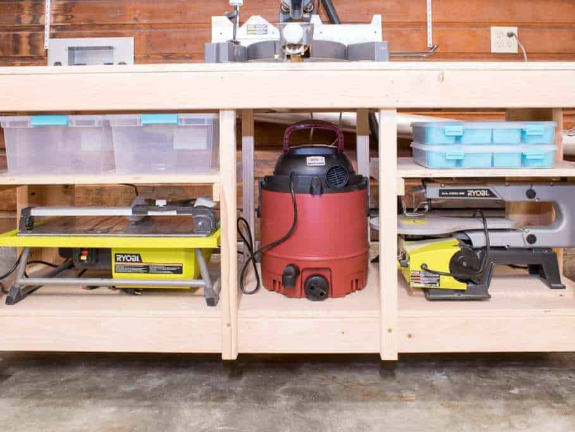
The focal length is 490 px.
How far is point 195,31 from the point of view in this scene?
81.2 inches

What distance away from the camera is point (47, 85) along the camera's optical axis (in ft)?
3.46

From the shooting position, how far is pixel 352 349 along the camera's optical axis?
3.61 ft

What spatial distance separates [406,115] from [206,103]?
1.05m

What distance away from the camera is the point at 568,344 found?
1.09 meters

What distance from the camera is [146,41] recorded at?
2.06 meters

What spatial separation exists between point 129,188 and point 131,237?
3.48 ft

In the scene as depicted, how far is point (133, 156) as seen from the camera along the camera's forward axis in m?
1.17

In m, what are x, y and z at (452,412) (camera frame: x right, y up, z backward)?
(0.35, -0.42, -1.04)

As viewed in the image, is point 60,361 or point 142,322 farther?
point 60,361

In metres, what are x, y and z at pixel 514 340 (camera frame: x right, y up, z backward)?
(0.51, -0.28, -1.08)

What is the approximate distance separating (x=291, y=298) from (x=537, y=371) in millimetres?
644

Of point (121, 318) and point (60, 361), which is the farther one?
point (60, 361)

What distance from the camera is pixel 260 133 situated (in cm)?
214

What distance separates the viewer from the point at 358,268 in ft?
4.05

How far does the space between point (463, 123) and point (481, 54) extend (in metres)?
1.11

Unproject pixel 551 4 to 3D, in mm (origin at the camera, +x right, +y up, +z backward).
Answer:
(1114, 892, -2049)

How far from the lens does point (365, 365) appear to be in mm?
1273

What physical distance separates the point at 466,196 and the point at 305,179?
389 mm

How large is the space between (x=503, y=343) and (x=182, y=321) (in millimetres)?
722
